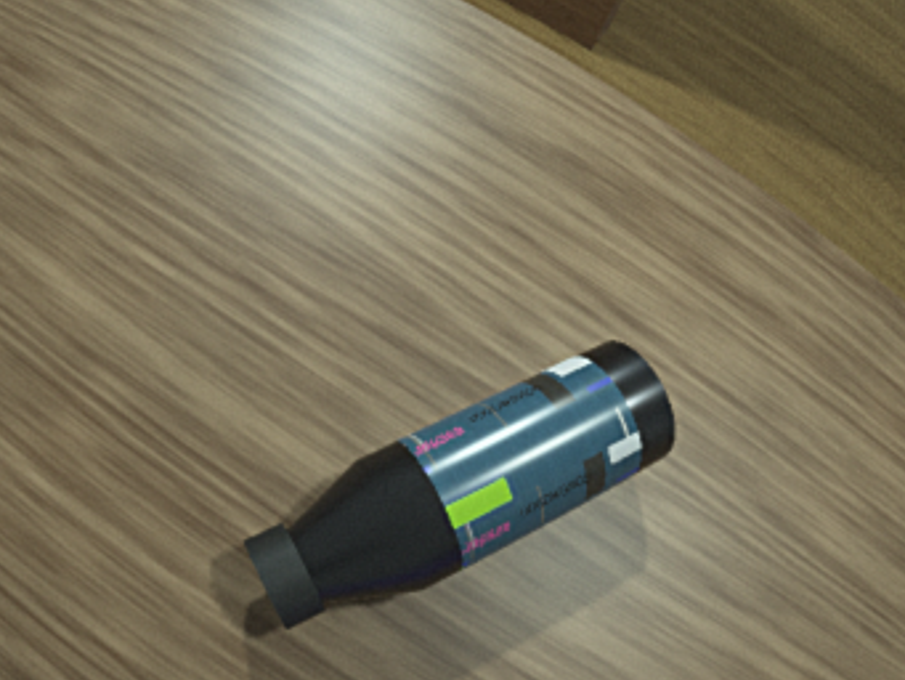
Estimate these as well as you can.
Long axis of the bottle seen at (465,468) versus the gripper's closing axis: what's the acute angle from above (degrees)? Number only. 28
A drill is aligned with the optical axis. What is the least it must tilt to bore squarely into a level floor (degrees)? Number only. 24
